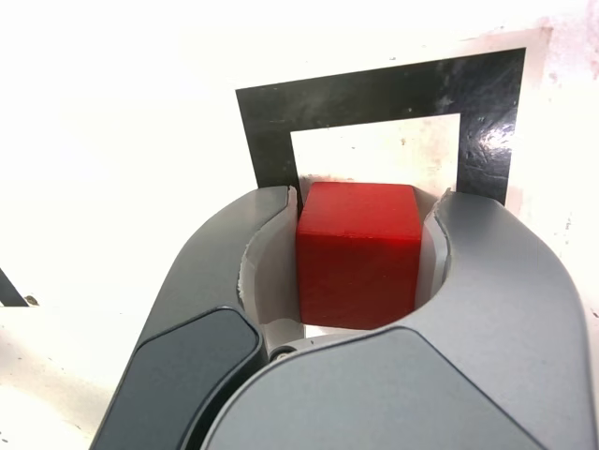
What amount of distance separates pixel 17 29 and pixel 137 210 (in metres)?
0.082

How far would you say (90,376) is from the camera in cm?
26.1

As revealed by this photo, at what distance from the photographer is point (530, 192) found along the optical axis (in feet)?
0.449

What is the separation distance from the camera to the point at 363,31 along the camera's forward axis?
119mm

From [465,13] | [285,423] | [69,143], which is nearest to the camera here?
[285,423]

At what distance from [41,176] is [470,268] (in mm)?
189

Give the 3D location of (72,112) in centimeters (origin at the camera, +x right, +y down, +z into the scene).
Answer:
(-9.4, -4.7, 15.2)

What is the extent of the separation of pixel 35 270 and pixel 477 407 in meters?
0.238

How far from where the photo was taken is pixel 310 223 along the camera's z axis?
0.117 m

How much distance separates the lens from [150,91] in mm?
142

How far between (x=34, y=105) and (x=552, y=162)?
207 mm

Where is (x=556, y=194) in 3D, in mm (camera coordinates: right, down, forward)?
(97, -12, 136)

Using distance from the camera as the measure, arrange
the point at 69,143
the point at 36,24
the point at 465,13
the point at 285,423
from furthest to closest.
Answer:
1. the point at 69,143
2. the point at 36,24
3. the point at 465,13
4. the point at 285,423

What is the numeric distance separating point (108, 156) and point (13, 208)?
0.237 feet

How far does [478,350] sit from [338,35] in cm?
10.5

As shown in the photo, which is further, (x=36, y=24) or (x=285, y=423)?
(x=36, y=24)

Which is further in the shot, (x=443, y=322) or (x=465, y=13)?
(x=465, y=13)

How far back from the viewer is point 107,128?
0.154 m

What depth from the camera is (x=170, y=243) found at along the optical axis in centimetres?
18.1

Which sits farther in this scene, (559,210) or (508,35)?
(559,210)

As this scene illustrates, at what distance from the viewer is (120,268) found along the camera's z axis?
0.645ft

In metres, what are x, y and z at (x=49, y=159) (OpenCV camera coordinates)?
(-0.115, -0.030, 0.167)

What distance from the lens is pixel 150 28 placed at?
13.0 cm
